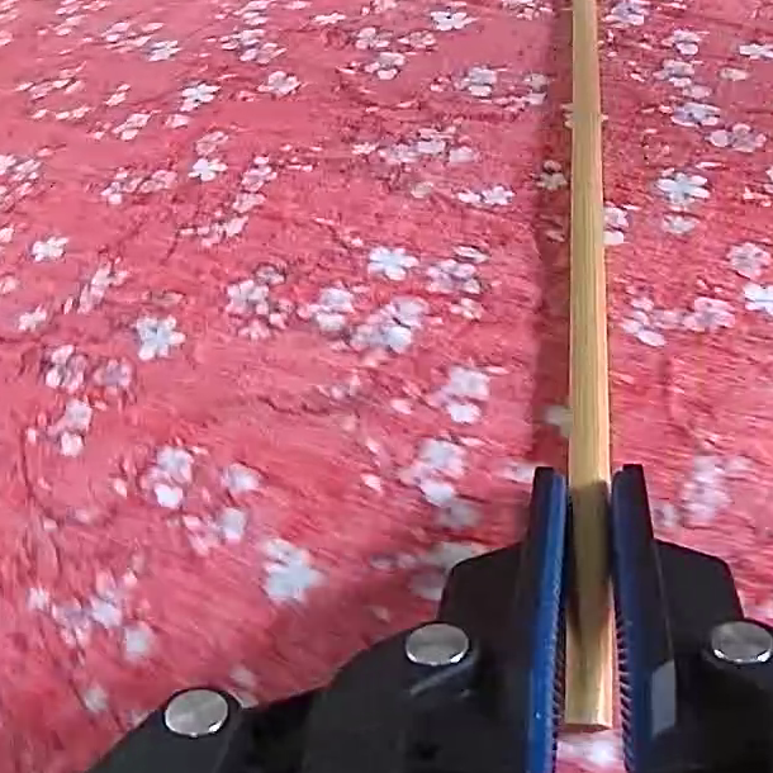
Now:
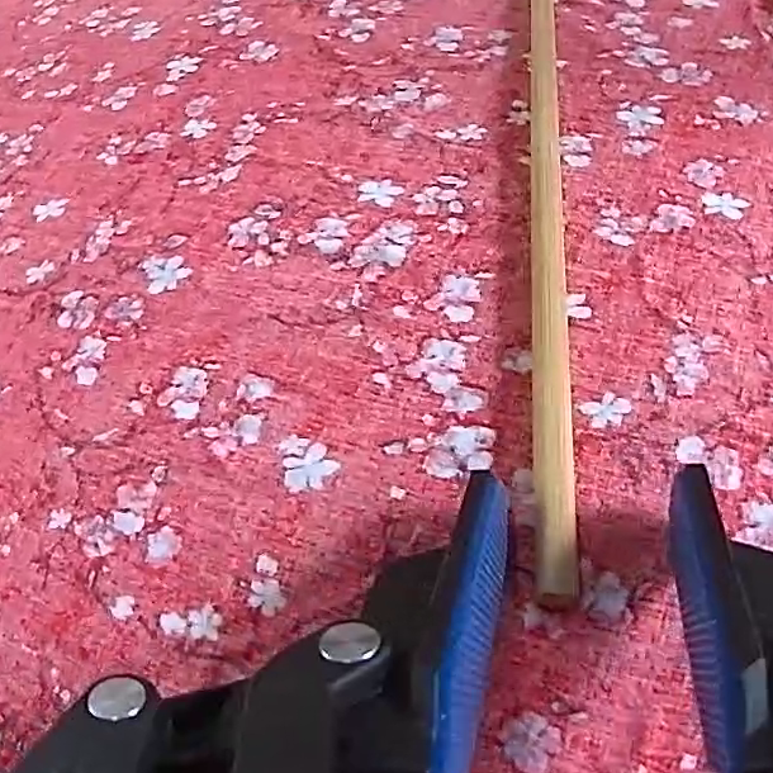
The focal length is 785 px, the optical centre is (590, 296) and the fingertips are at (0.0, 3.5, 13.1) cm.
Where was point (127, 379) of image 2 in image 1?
[111, 454]
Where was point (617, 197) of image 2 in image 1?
[650, 284]
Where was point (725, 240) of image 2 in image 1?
[766, 343]
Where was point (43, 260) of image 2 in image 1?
[37, 306]
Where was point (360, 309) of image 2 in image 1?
[357, 399]
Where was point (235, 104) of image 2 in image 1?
[247, 144]
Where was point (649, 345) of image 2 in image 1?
[667, 466]
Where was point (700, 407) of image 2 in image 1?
[712, 540]
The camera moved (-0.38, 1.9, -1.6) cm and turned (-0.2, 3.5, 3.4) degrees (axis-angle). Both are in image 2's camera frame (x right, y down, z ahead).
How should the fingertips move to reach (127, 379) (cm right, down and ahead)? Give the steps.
In image 1: (111, 454)
Lens distortion: too large to triangulate
Depth by eye ~ 14.2 cm
Right of the camera ~ -9.6 cm
Down from the camera ~ 1.7 cm
Offset = (right, down, depth) - fingertips = (-9.6, 1.7, 14.2) - (0.0, 3.5, 13.1) = (-9.6, -1.8, 1.1) cm
Would closing now pinch that exact spot? no
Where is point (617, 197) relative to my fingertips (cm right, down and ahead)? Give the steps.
In image 1: (650, 284)
Lens distortion: small
Corrected for the turn = (650, 284) rotated by (0.2, -3.5, -3.4) degrees = (601, 279)
Shift in y = 279 - 197 = 82 px
Pixels from centre = 279 - 296 = -17 px
Depth = (focal length * move down - pixels from centre * move ahead) / shift = (785 * 1.9 - (-17) * (-1.6)) / 82 = (1491.5 - 27.2) / 82 = 1464.3 / 82 = 17.9 cm
Right of the camera = (x - centre x) * depth / focal length = (617 - 590) * 17.9 / 785 = 0.6 cm
Down from the camera = (y - centre y) * depth / focal length = (197 - 296) * 17.9 / 785 = -2.3 cm
Offset = (right, down, depth) - fingertips = (0.6, -2.3, 17.9) - (0.0, 3.5, 13.1) = (0.6, -5.8, 4.8) cm
Would closing now pinch that exact spot? no
